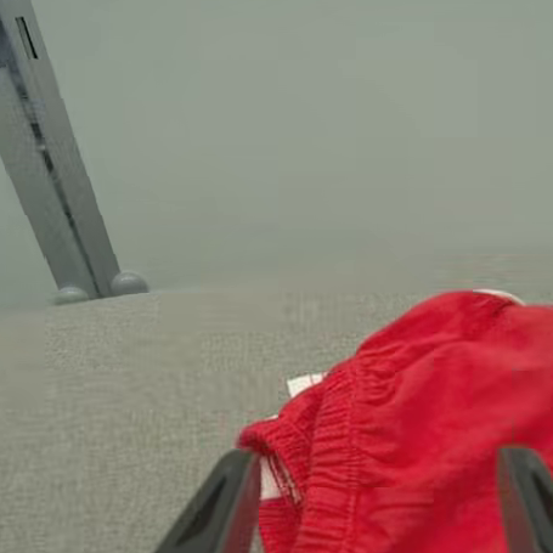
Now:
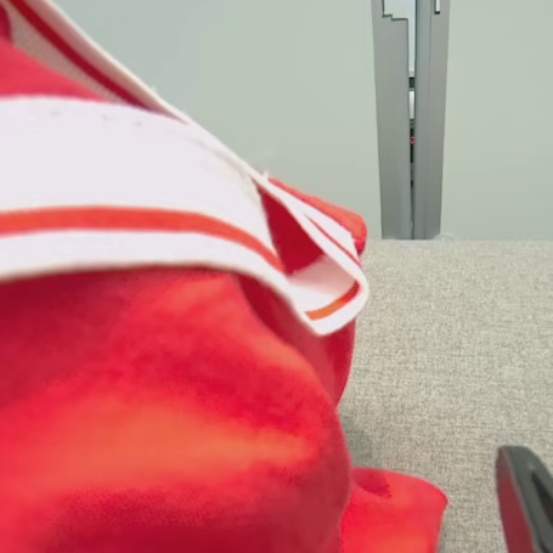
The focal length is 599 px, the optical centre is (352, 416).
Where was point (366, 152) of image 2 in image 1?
[7, 203]
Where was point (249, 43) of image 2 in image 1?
out of view
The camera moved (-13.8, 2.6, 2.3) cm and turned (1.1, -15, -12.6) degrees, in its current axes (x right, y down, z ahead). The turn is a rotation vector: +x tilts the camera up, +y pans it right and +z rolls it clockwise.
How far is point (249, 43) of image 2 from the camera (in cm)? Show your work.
In image 1: out of view, so can't triangulate
Depth ≈ 56.1 cm
